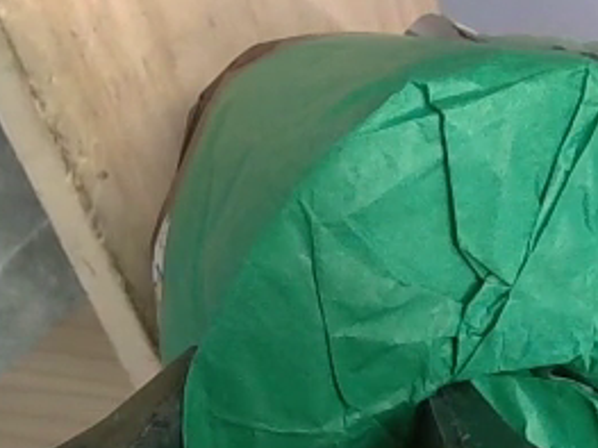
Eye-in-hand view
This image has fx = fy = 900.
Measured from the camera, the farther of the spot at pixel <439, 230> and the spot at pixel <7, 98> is the spot at pixel <7, 98>.
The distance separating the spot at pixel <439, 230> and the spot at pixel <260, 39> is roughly 15.8 cm.
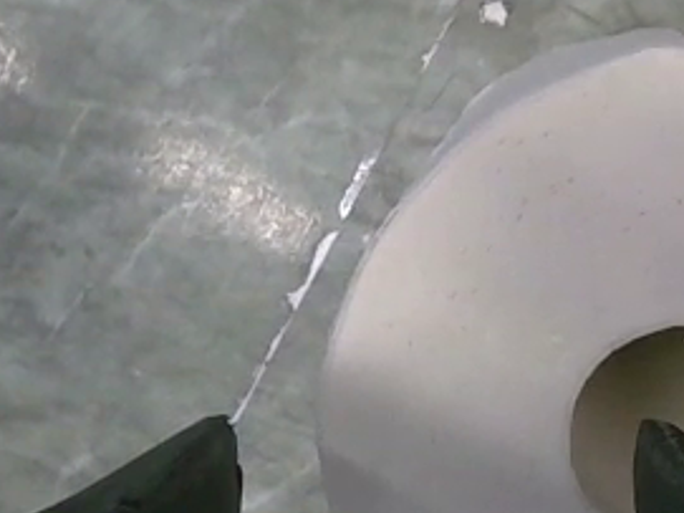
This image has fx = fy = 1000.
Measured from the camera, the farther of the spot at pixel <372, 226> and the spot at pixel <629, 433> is the spot at pixel <372, 226>.
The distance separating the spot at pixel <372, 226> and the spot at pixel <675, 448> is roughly 13.0 cm.
